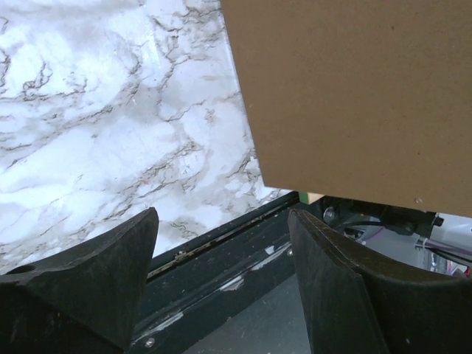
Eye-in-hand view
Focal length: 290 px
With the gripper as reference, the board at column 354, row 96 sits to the right.
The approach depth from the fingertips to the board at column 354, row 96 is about 5.4 inches.
